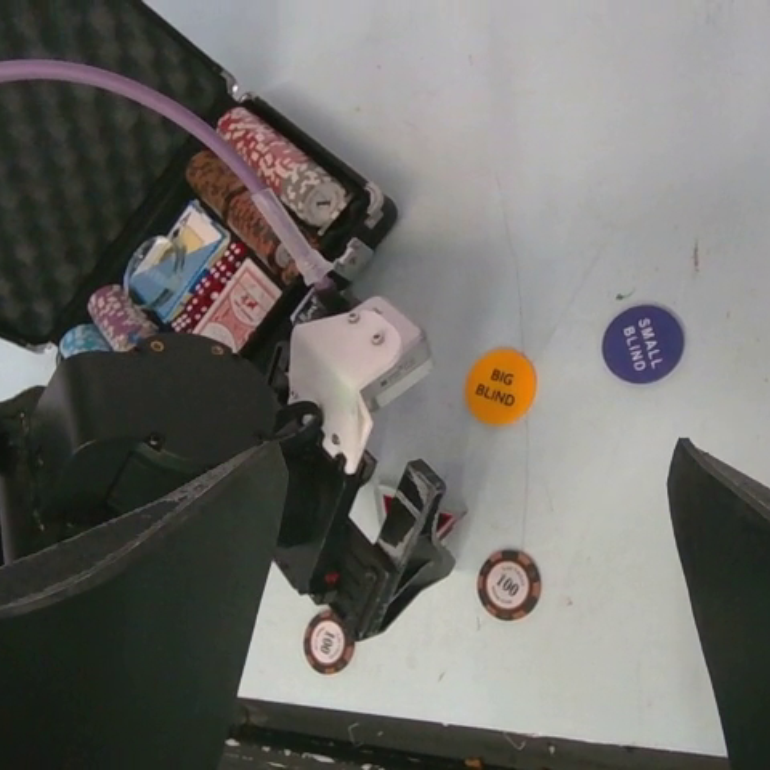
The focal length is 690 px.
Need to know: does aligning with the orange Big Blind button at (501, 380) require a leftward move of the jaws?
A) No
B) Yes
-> A
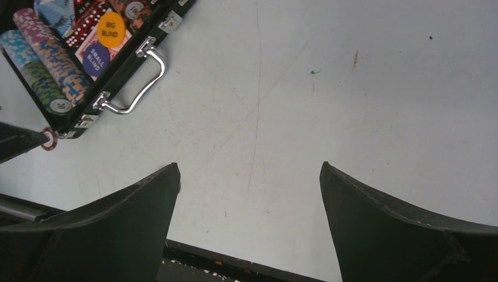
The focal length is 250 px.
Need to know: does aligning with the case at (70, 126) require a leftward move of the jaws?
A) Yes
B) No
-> A
